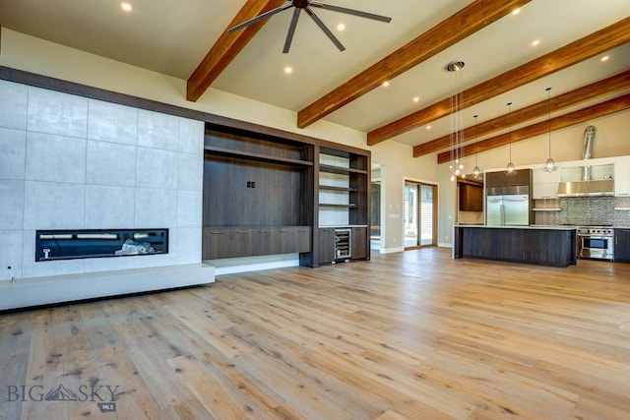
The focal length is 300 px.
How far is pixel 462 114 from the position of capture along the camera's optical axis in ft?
26.1

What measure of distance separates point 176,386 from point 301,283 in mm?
3053

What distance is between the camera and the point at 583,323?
3059mm

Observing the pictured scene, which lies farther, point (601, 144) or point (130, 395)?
point (601, 144)

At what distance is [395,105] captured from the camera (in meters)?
6.82

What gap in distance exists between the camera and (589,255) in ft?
26.2

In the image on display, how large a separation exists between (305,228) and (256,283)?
185 cm

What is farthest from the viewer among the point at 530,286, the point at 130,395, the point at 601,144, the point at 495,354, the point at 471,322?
the point at 601,144

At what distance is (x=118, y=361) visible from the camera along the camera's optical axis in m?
2.21

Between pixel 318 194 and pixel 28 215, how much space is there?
457cm

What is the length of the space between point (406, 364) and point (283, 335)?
1.08m

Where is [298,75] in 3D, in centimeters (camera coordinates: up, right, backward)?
(232, -28, -518)

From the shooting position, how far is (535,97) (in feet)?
24.1

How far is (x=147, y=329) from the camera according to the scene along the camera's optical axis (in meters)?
2.86

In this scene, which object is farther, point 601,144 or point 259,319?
point 601,144

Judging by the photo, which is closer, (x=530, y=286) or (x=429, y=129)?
(x=530, y=286)

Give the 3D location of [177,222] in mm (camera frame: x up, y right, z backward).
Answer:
(-199, -2137, -4695)

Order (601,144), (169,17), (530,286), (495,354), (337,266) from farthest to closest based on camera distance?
(601,144), (337,266), (530,286), (169,17), (495,354)

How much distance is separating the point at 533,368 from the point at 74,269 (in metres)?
5.01

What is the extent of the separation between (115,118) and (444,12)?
4.77 meters

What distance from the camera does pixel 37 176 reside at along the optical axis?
3.67 meters

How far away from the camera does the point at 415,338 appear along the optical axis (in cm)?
265

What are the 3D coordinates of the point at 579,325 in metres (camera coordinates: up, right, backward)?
(-1.15, 2.63, -3.00)
